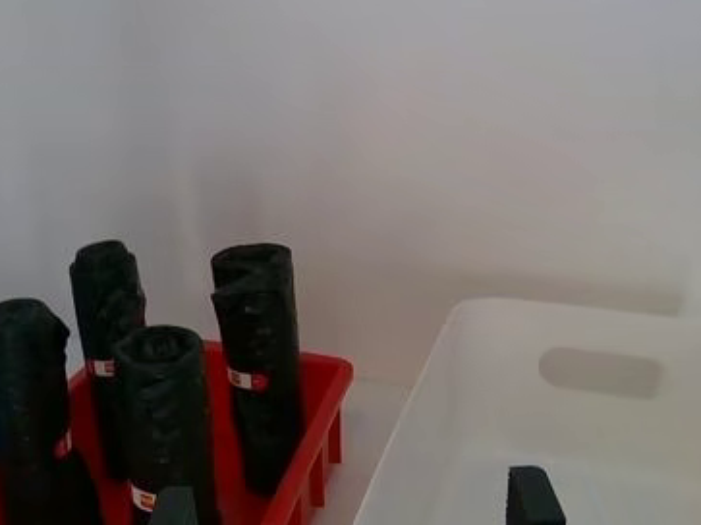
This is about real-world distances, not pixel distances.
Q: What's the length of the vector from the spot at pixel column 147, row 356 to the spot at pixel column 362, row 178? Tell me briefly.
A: About 265 mm, straight-line.
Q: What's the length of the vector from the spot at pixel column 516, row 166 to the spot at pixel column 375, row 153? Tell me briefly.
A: About 100 mm, straight-line.
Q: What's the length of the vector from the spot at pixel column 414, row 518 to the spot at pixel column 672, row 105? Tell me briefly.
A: About 301 mm, straight-line.
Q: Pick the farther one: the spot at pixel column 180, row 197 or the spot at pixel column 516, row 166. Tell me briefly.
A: Probably the spot at pixel column 180, row 197.
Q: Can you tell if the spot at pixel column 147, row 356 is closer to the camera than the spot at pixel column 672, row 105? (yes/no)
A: Yes
